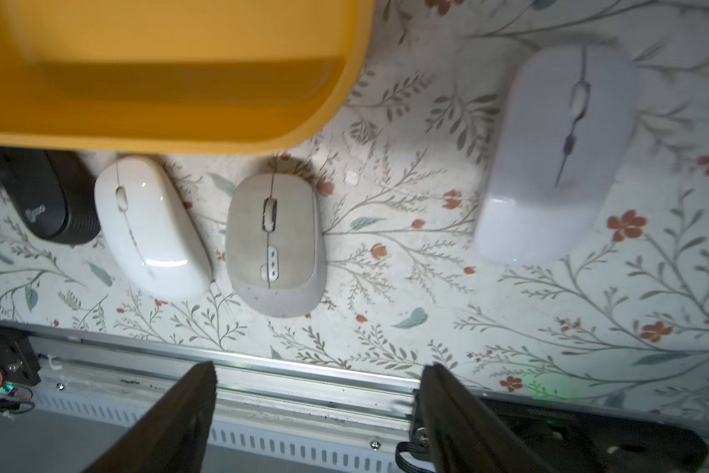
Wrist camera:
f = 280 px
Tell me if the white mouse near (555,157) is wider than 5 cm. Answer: yep
